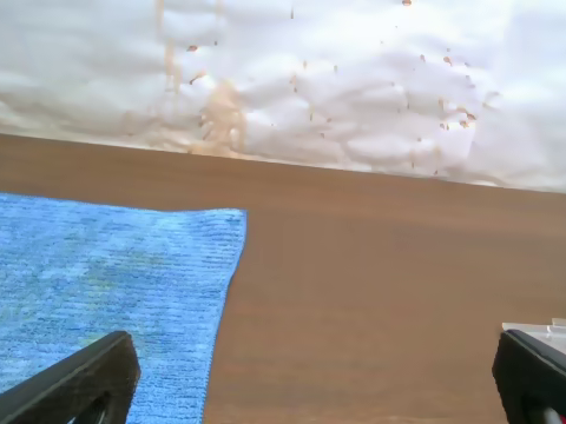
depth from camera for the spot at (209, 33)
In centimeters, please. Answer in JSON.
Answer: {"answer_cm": 54.3}
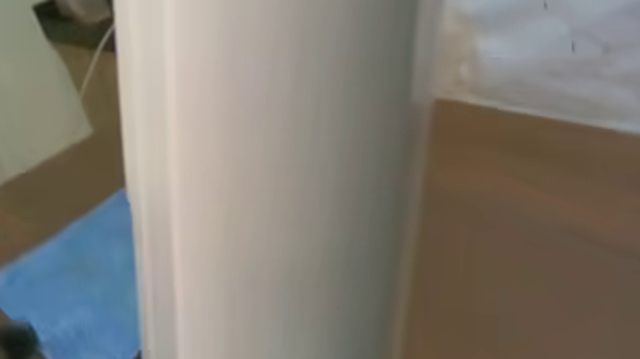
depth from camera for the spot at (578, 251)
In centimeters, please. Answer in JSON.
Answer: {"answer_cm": 47.3}
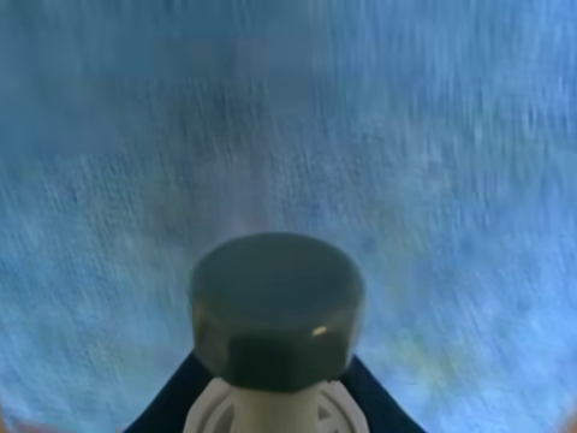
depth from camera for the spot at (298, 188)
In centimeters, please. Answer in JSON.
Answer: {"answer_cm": 15.1}
